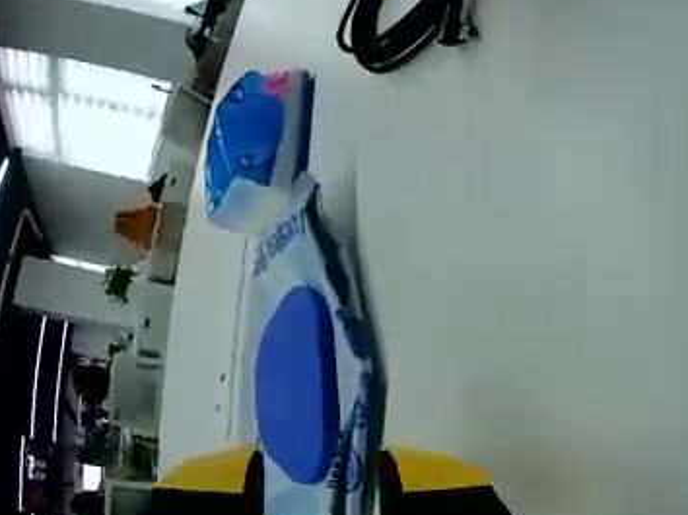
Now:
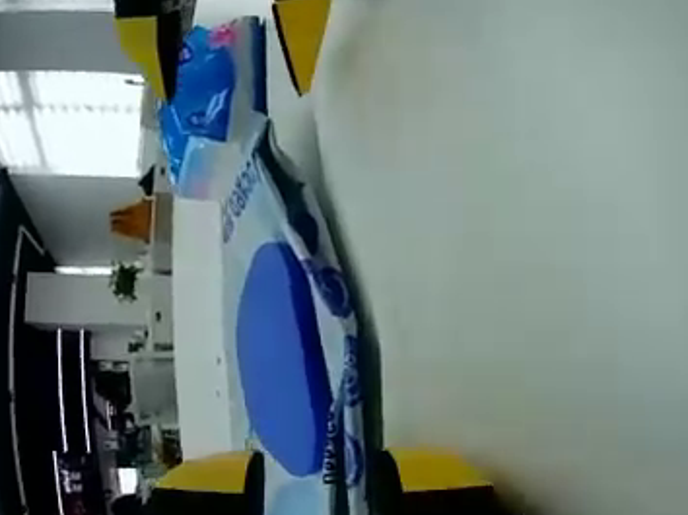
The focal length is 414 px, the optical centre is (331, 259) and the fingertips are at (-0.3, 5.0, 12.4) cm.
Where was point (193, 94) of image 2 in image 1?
[244, 135]
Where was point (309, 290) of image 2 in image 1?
[333, 334]
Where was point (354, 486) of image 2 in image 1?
[353, 491]
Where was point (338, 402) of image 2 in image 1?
[348, 424]
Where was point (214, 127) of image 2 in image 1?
[261, 172]
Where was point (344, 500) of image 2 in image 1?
[343, 503]
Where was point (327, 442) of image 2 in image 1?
[334, 455]
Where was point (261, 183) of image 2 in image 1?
[304, 236]
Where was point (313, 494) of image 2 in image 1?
[314, 498]
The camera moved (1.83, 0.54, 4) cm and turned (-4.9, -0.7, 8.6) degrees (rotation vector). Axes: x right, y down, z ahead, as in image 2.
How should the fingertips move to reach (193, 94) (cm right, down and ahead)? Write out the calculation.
Same point in image 1: (244, 135)
Lens distortion: too large to triangulate
Depth by eye ≈ 27.9 cm
Right of the camera ≈ -10.3 cm
Down from the camera ≈ -12.3 cm
From the fingertips = (right, down, depth) - fingertips = (-10.3, -12.3, 27.9) - (-0.3, 5.0, 12.4) = (-10.0, -17.3, 15.5) cm
Would closing now pinch that exact spot? no
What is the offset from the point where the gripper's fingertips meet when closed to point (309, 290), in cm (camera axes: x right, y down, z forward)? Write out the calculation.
Same point in image 1: (333, 334)
Lens distortion: small
With the camera's turn undone = (333, 334) rotated by (4.9, 0.7, -8.6) degrees = (346, 297)
Shift in x = 346 - 309 = 37 px
Pixels from centre = 346 - 331 = 15 px
Depth = (focal length · move right - pixels from centre · move ahead) / shift = (414 · 1.83 - 15 · 4) / 37 = (757.62 - 60) / 37 = 697.62 / 37 = 18.9 cm
Right of the camera = (x - centre x) · depth / focal length = (309 - 331) · 18.9 / 414 = -1.0 cm
Down from the camera = (y - centre y) · depth / focal length = (290 - 259) · 18.9 / 414 = 1.4 cm
From the fingertips = (right, down, depth) - fingertips = (-1.0, 1.4, 18.9) - (-0.3, 5.0, 12.4) = (-0.7, -3.6, 6.5) cm
Would closing now pinch that exact spot? no
